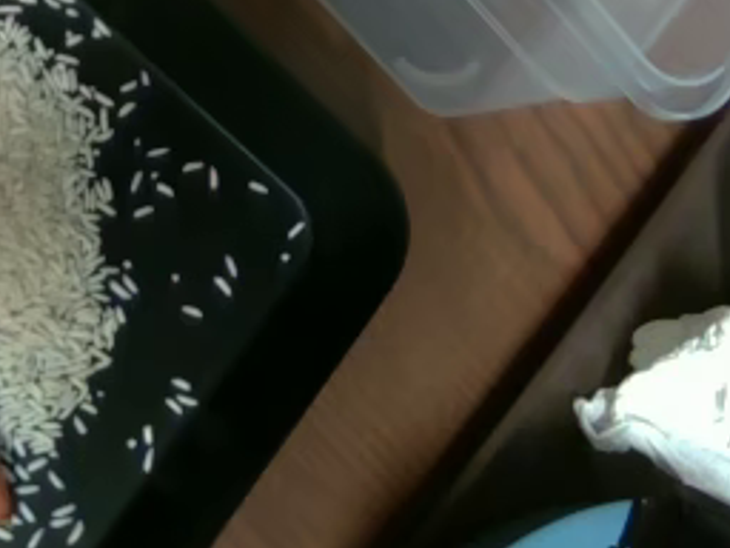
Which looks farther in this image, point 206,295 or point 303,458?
point 303,458

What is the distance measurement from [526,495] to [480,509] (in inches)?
0.72

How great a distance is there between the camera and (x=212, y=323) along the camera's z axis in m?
0.27

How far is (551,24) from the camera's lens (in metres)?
0.23

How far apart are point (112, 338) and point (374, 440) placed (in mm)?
94

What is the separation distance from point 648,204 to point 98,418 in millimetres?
216

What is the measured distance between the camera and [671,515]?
0.10 meters

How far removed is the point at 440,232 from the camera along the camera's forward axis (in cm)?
31.7

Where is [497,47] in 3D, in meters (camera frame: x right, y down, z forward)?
(0.034, -0.061, 0.254)

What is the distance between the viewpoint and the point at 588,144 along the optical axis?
348 mm

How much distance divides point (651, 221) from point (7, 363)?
22.9 cm

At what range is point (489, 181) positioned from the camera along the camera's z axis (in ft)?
1.07

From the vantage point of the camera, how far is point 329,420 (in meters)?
0.30

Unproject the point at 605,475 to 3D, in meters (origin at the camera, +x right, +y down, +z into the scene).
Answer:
(0.080, 0.068, 0.344)

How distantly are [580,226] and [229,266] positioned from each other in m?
0.14

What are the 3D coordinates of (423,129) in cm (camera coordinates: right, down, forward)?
(1.8, -4.8, 31.4)

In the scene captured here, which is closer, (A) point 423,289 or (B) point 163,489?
(B) point 163,489

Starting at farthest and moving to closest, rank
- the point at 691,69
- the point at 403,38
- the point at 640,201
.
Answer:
1. the point at 640,201
2. the point at 403,38
3. the point at 691,69

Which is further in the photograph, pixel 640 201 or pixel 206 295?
pixel 640 201

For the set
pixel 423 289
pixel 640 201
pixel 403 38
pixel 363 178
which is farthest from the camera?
pixel 640 201

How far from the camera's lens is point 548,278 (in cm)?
33.9

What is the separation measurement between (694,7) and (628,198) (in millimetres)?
100

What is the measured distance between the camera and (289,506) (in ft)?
0.95
